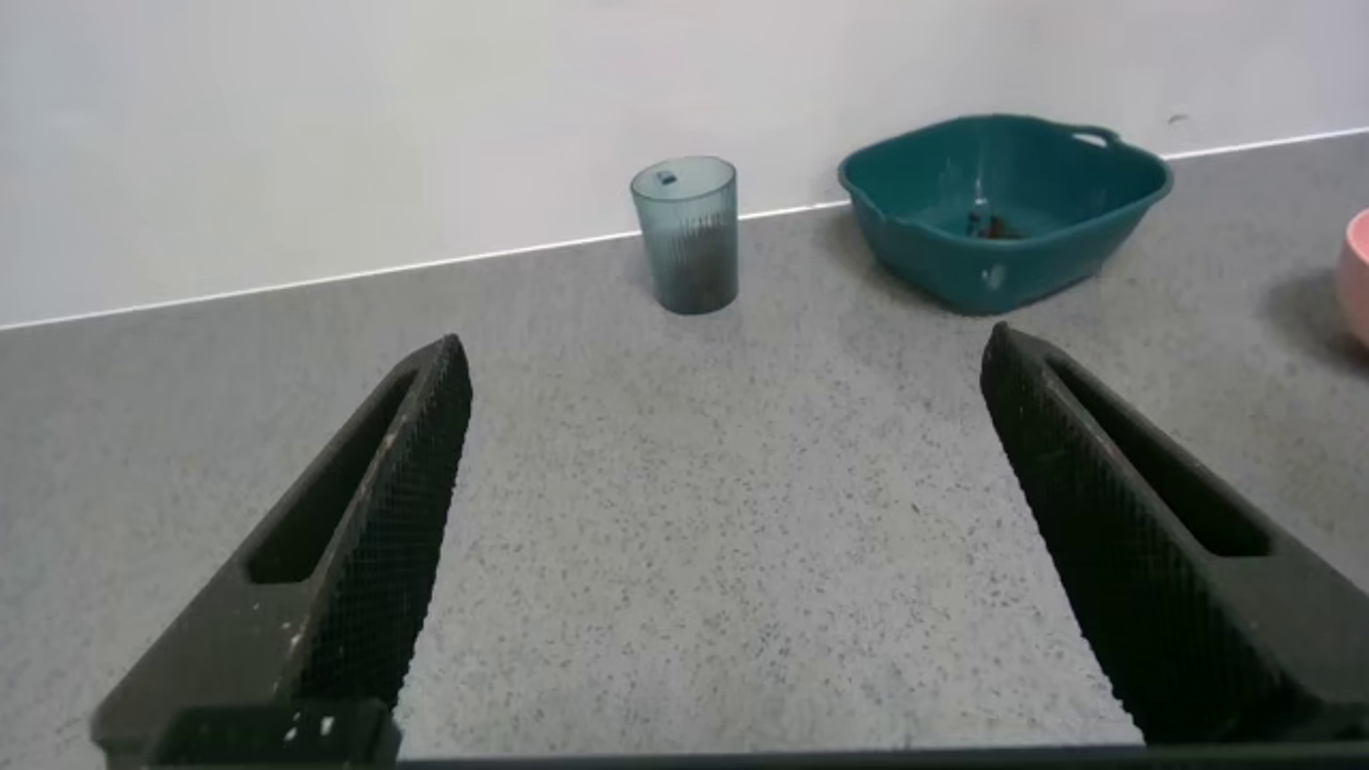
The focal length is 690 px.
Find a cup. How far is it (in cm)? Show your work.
Position in the image: (685, 234)
Edges: (683, 159), (683, 313)
Span in the image = 313 - 159 = 154 px
True span ≈ 13.0 cm
Distance from the camera = focal length * true span / span in the image = 690 * 13.0 / 154 = 58.2 cm
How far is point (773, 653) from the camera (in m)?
0.342
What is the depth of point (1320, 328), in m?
0.469
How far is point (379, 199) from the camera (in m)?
0.691
